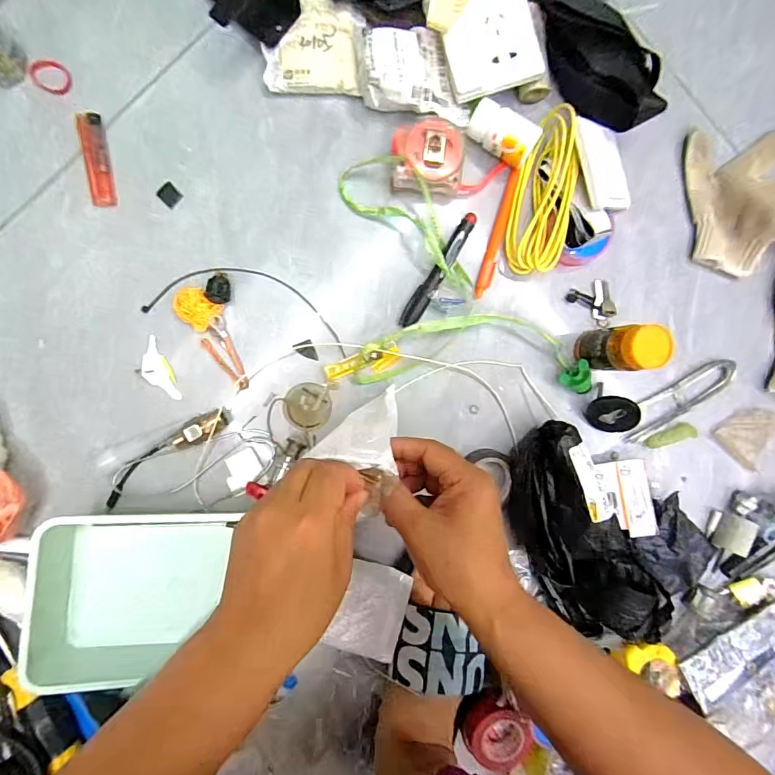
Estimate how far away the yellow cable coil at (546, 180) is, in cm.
41.9
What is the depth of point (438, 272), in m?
0.426
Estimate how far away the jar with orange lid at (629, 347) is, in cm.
41.8
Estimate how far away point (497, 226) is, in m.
0.435
